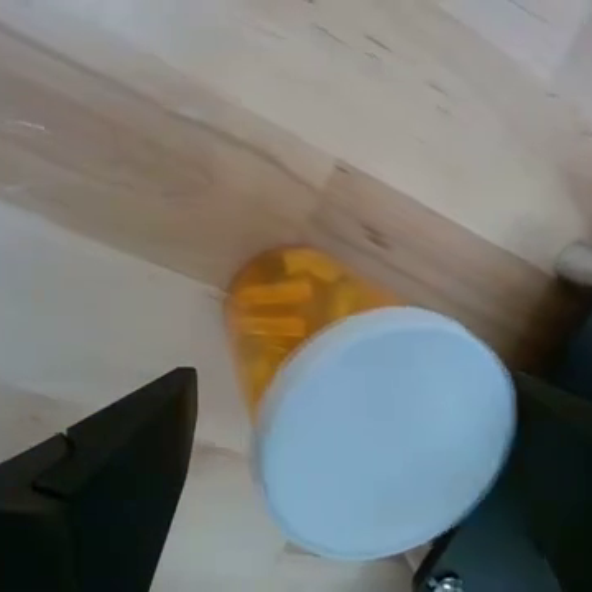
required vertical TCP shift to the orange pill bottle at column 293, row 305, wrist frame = Up by 10 mm.
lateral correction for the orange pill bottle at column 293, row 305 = Left by 11 mm.
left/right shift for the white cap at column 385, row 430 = Right by 4 mm.
